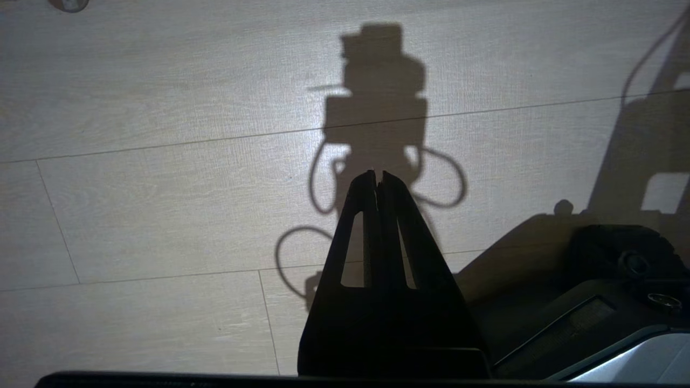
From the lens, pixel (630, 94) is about 44.2 cm away.
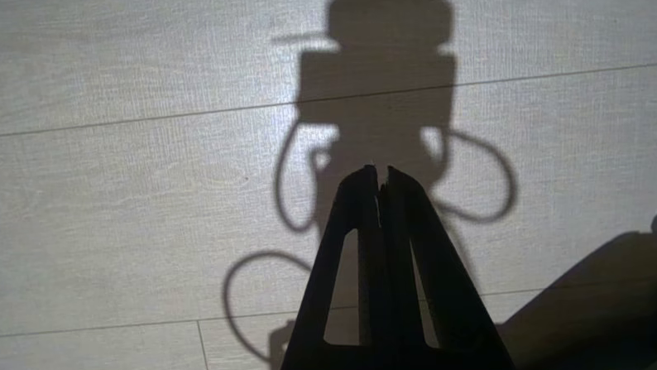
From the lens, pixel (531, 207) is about 48.4 cm away.
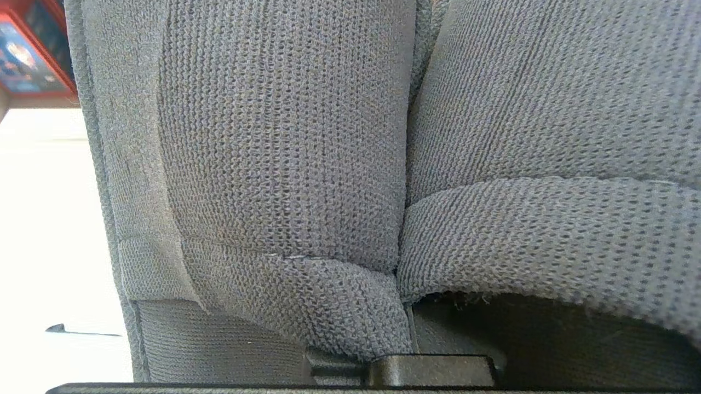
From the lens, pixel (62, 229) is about 69.9 cm away.
